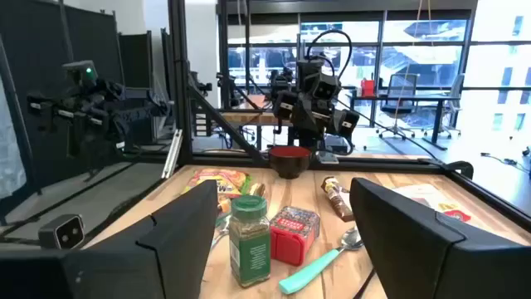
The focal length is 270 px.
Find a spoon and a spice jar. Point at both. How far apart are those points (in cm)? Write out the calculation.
Spoon: at (299, 279), depth ~ 33.7 cm
Spice jar: at (250, 235), depth ~ 31.9 cm
Offset across the image ~ 8.7 cm
Depth offset = 33.7 - 31.9 = 1.8 cm
Straight-line distance = sqrt(offset across the image**2 + depth offset**2) = sqrt(8.7**2 + 1.8**2) = 8.9 cm
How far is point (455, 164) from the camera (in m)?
0.72
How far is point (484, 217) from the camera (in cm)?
50.1
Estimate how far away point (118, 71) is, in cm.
298.4
